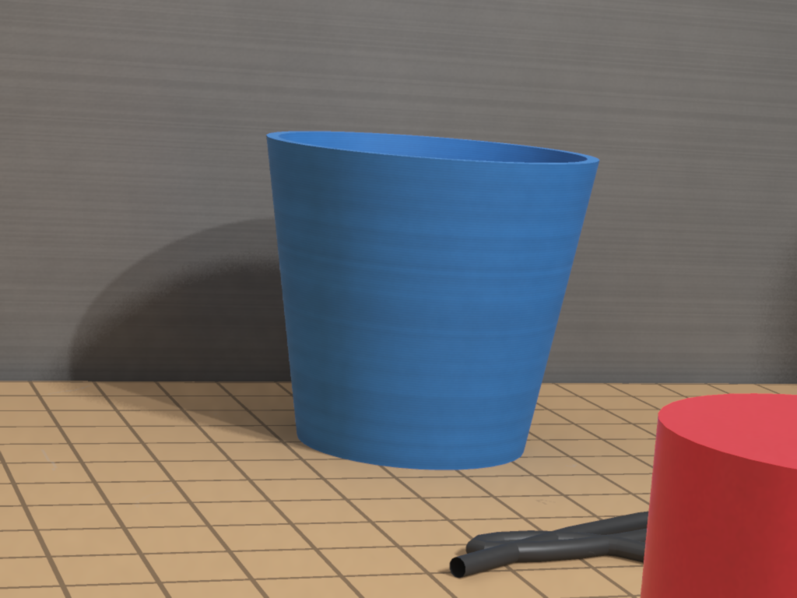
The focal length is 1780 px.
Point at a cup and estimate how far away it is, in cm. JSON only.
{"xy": [422, 290], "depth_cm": 42.9}
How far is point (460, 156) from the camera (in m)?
0.50
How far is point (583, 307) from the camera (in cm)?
58.0
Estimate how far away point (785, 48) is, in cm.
58.8
